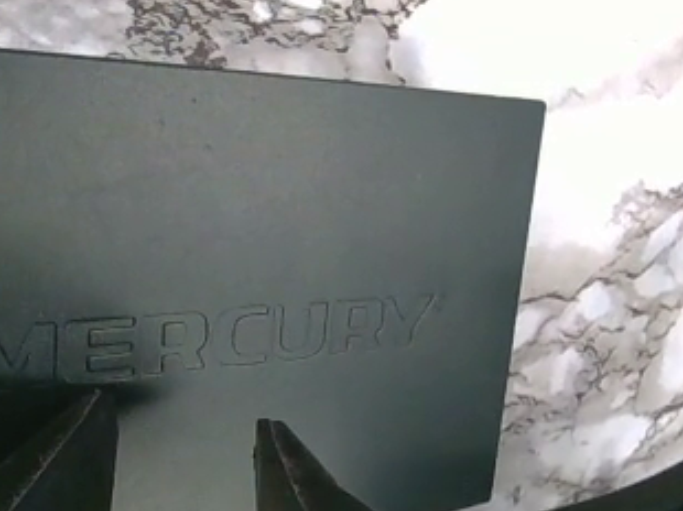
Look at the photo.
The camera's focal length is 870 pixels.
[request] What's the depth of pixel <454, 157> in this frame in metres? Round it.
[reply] Approx. 0.19 m
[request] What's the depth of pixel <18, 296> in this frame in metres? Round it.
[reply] Approx. 0.14 m
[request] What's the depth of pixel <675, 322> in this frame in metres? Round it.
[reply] Approx. 0.36 m
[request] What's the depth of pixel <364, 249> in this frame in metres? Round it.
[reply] Approx. 0.18 m
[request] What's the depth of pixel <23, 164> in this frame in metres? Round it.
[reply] Approx. 0.13 m
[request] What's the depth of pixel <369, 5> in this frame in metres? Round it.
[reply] Approx. 0.21 m
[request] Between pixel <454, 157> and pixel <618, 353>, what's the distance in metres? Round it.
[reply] Approx. 0.17 m
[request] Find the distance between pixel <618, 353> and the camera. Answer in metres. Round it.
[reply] Approx. 0.34 m
